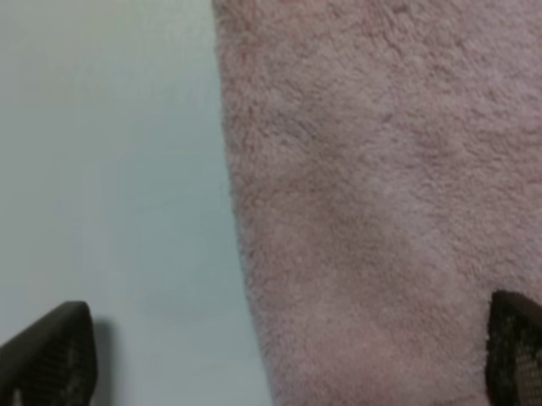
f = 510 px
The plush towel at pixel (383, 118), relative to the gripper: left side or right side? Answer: Right
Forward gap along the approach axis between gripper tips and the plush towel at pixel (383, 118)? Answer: 0.4in
